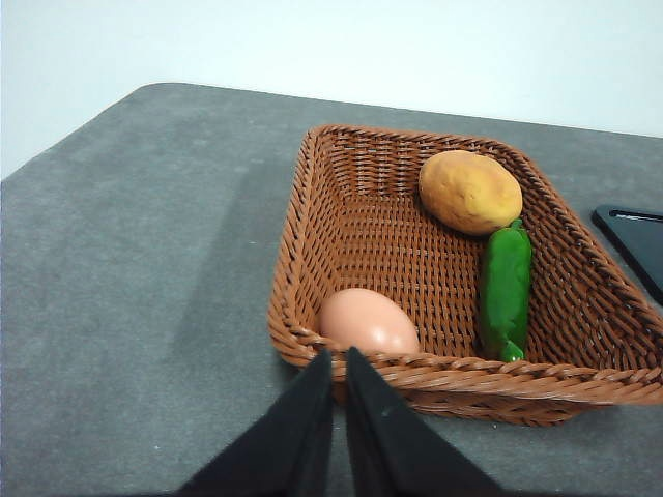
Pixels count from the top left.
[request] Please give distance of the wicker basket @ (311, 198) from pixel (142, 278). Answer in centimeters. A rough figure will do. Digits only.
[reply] 13
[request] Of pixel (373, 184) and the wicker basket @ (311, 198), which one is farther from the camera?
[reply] pixel (373, 184)
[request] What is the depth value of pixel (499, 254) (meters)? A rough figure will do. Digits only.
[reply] 0.32
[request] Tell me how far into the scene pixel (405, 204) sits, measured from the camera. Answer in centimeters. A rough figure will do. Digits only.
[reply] 43
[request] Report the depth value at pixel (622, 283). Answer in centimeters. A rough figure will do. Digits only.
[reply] 26
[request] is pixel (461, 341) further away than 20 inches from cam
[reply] no
